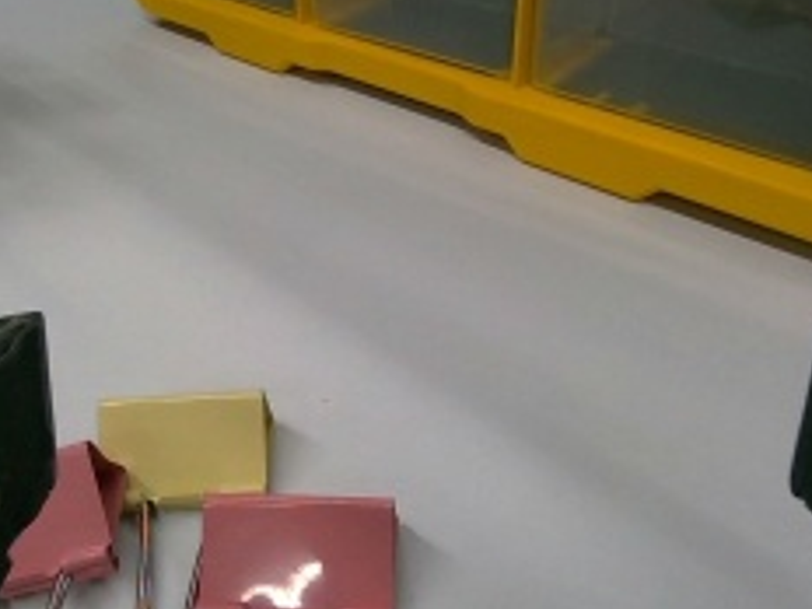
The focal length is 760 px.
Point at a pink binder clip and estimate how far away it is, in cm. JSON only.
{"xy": [299, 561], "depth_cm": 16.0}
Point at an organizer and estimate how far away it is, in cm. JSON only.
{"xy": [684, 22], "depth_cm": 24.3}
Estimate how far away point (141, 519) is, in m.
0.179
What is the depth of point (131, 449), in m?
0.184
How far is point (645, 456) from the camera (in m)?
0.187
